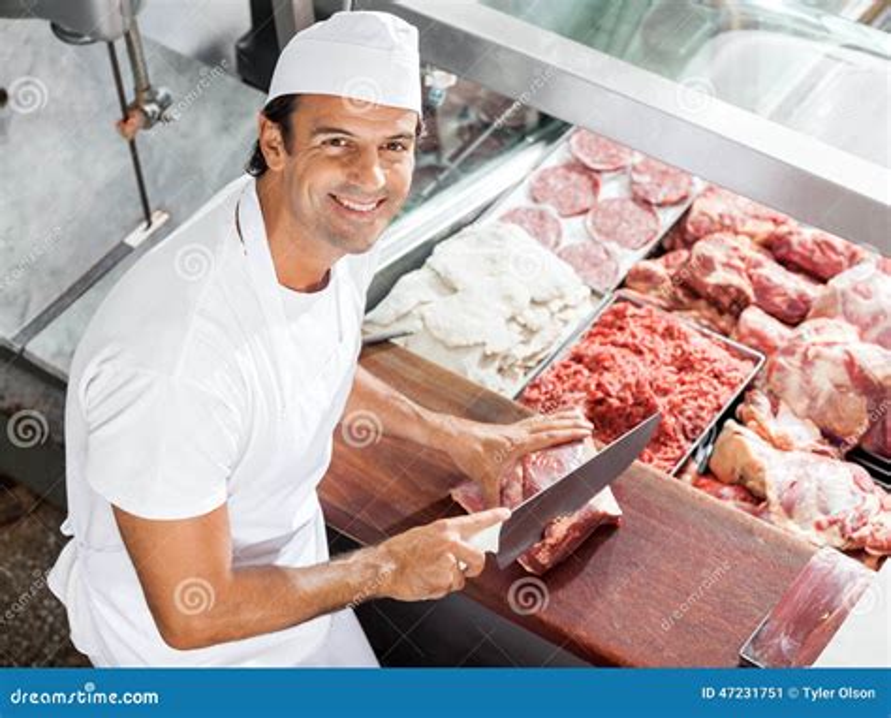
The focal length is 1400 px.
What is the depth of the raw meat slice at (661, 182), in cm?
370.1
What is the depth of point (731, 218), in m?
3.635
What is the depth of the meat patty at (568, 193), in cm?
373.8
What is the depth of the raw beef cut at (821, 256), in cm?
353.1
